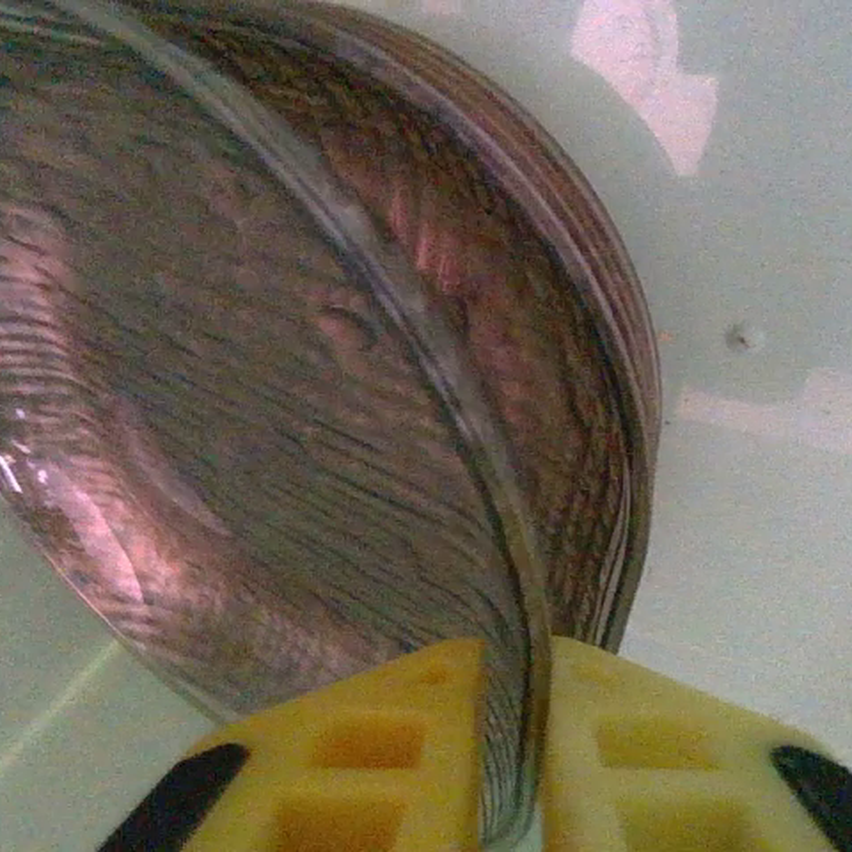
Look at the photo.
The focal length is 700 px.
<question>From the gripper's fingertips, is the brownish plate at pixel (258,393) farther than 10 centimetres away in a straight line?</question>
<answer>No</answer>
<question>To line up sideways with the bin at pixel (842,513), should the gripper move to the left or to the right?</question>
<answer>right</answer>
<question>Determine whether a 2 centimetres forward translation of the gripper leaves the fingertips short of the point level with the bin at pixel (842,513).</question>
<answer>Yes</answer>
